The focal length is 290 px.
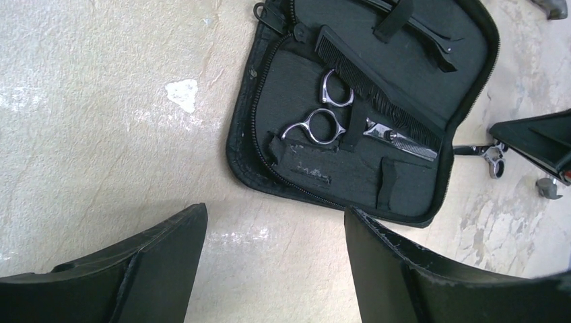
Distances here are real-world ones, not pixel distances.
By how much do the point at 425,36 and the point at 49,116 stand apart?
0.775ft

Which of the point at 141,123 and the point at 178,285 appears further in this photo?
the point at 141,123

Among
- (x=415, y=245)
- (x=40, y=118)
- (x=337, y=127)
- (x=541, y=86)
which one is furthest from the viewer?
(x=541, y=86)

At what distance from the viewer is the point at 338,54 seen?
188 mm

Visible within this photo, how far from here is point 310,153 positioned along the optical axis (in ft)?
0.63

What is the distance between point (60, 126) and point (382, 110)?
0.20 m

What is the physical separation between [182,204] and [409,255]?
11.9cm

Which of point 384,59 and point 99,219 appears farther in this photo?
point 384,59

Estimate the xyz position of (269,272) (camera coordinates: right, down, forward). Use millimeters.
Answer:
(-14, 72, 191)

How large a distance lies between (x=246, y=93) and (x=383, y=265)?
4.58 inches

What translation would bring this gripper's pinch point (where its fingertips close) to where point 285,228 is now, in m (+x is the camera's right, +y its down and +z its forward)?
(0.005, 0.019, 0.047)

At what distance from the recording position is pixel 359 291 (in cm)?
11.8

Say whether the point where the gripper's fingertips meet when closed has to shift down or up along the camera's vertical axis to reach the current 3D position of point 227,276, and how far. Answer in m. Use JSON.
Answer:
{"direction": "down", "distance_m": 0.044}

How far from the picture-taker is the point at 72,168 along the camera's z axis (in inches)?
5.08

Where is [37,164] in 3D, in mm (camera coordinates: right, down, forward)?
(-108, 0, 122)

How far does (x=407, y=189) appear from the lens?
0.815 ft

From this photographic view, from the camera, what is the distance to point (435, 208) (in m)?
0.26

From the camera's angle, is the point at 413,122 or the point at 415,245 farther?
the point at 413,122

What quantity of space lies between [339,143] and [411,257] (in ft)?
0.42

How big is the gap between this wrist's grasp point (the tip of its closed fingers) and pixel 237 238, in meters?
0.04

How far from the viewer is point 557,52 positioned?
43.5 centimetres

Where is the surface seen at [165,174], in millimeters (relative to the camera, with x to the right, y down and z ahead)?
(-65, 6, 151)

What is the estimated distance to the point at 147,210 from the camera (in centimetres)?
14.8

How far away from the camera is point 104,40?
131 mm

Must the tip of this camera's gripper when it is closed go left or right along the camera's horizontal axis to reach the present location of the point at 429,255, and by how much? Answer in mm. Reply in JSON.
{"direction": "right", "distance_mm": 48}

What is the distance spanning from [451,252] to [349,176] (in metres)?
0.20

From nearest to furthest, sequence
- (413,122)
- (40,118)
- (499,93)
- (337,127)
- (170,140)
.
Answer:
(40,118), (170,140), (337,127), (413,122), (499,93)
